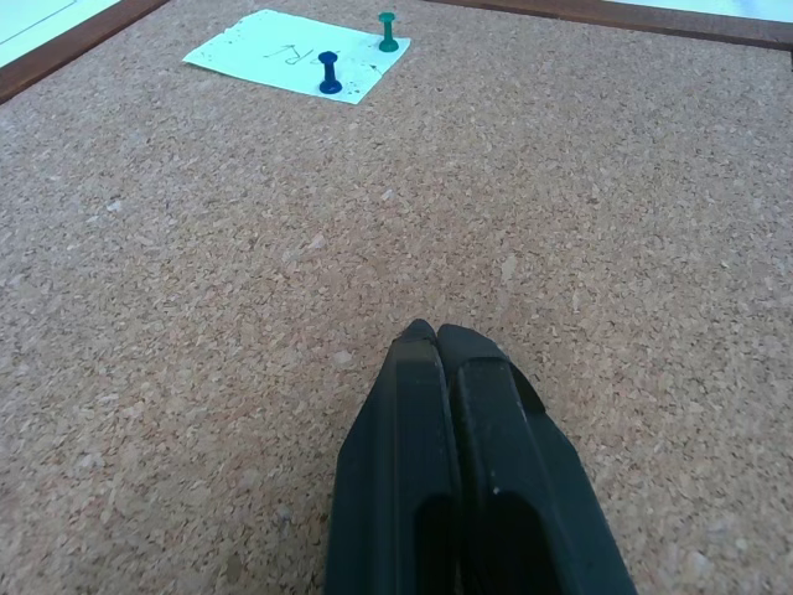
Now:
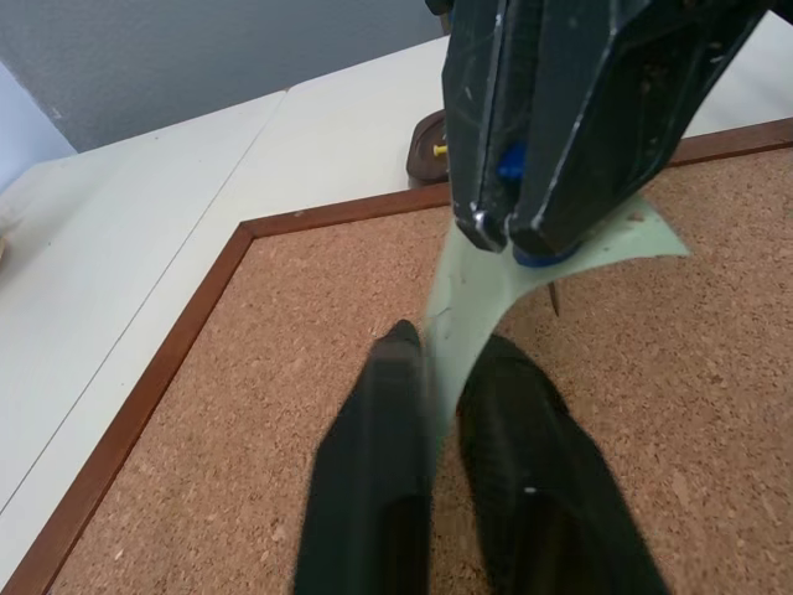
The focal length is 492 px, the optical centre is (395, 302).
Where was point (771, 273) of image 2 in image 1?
[696, 139]
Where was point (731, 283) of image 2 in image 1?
[656, 137]
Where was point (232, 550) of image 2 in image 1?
[65, 211]
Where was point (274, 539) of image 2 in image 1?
[111, 212]
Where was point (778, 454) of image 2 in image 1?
[613, 268]
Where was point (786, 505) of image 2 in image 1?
[595, 303]
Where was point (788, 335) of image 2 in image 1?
[679, 188]
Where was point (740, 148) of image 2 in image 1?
[735, 34]
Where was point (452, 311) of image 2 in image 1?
moved
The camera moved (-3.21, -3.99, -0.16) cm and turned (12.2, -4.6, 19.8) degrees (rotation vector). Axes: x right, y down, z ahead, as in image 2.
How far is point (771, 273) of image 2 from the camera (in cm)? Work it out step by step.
Match in image 1: (696, 139)
Lens distortion: small
Without the rotation = (696, 139) rotated by (-12.2, 4.6, -19.8) degrees = (674, 147)
Shift in y = 147 - 273 = -126 px
Pixels from centre = 147 - 302 = -155 px
Depth = (focal length × move down - pixels from centre × move ahead) / shift = (492 × (-3.99) - (-155) × (-0.16)) / (-126) = (-1963.08 - 24.8) / (-126) = -1987.88 / (-126) = 15.8 cm
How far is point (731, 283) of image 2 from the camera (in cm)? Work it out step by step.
Match in image 1: (656, 137)
Lens distortion: small
Without the rotation = (656, 137) rotated by (-12.2, 4.6, -19.8) degrees = (636, 159)
Shift in y = 159 - 283 = -124 px
Pixels from centre = 159 - 302 = -143 px
Depth = (focal length × move down - pixels from centre × move ahead) / shift = (492 × (-3.99) - (-143) × (-0.16)) / (-124) = (-1963.08 - 22.88) / (-124) = -1985.96 / (-124) = 16.0 cm
